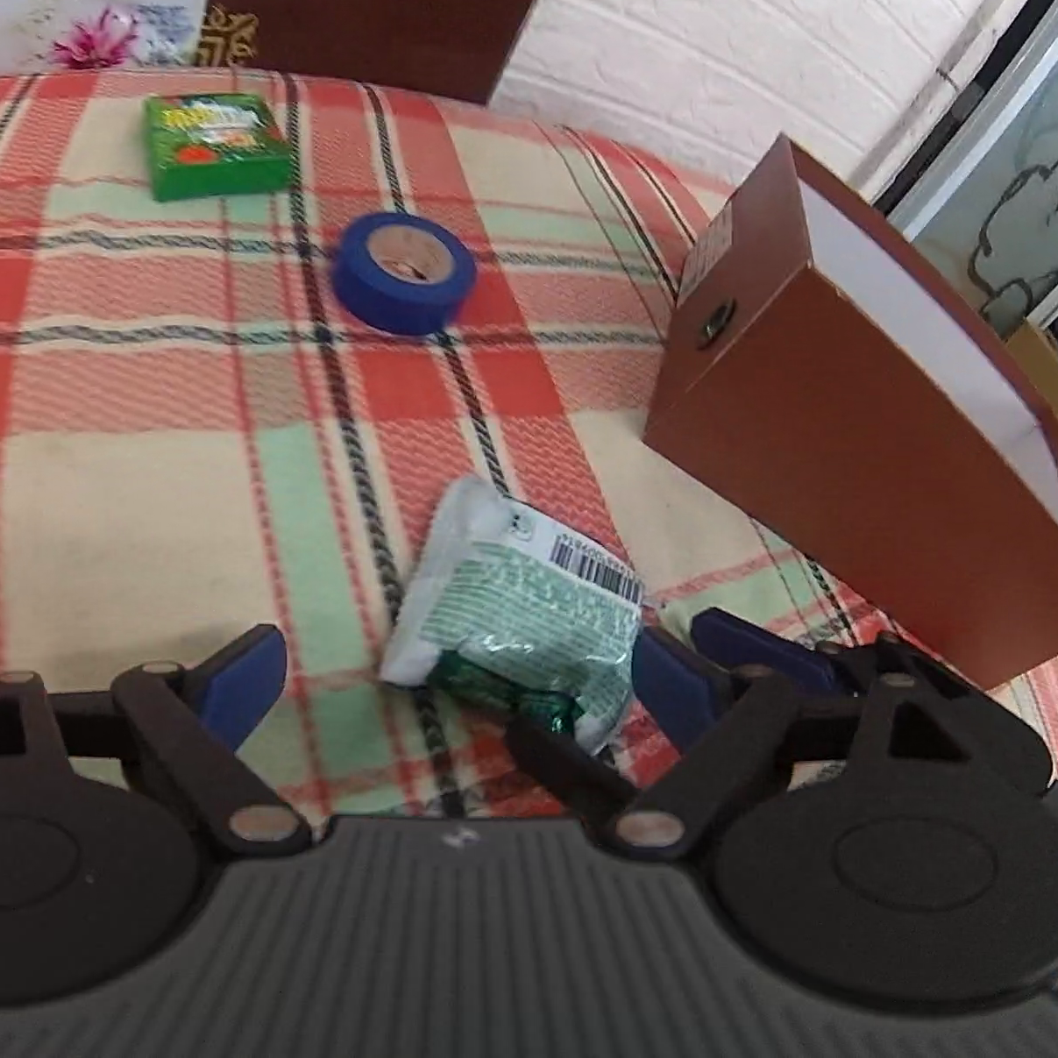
If the goal is to get the brown storage box at (852,407) nearer the photo's vertical midline, should I tap its right or left side? -> right
If you stood where the camera is, facing the same way, which way, right or left, would you turn your head to look straight at the brown storage box at (852,407)? -> right
Taking the top-left corner as the origin, which would have the minimum y pixel coordinate, the blue tape roll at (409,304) or the pale green packet at (530,600)? -> the blue tape roll
